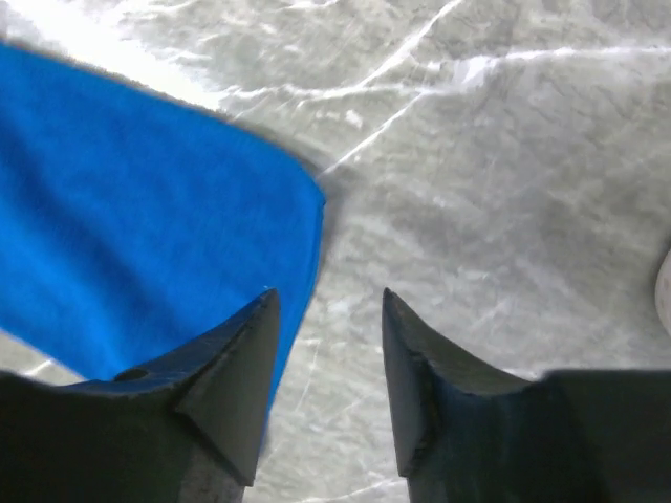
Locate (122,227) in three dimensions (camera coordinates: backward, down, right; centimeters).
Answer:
(-21.9, -1.2, -11.9)

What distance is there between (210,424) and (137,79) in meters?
0.168

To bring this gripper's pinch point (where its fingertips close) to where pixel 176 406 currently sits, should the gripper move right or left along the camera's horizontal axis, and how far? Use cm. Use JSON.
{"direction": "left", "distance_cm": 2.0}

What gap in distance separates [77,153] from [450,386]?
21.0 centimetres

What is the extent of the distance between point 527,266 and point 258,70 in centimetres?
16.6

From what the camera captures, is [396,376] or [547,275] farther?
[547,275]

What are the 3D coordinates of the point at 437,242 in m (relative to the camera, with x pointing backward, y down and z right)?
(-0.216, -0.004, 0.049)

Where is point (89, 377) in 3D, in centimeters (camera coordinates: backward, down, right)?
(-26.2, 8.2, -16.3)

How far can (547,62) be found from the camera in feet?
0.563

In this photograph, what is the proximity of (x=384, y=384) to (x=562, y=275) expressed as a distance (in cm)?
12.6

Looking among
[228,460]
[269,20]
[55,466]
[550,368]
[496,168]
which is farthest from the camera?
[550,368]

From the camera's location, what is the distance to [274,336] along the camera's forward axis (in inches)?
5.63

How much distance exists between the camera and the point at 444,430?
6.0 centimetres

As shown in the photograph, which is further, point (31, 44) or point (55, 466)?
point (31, 44)

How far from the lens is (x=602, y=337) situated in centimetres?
24.0

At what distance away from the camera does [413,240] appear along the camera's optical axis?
8.50 inches

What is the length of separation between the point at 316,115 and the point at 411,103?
0.043 m

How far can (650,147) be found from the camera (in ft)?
0.610

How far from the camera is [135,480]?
0.189ft

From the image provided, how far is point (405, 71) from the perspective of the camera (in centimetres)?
17.7

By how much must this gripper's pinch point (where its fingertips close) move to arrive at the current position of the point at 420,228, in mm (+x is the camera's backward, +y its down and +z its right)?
(-63, -29, 45)

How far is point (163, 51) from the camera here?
0.178 meters

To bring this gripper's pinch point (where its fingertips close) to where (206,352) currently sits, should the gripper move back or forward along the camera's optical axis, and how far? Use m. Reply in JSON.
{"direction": "back", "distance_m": 0.060}

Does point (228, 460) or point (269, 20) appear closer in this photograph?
point (228, 460)

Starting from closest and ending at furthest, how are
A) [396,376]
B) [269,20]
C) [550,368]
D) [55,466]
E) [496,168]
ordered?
[55,466], [396,376], [269,20], [496,168], [550,368]

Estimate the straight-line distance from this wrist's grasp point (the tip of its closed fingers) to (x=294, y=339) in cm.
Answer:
11.3
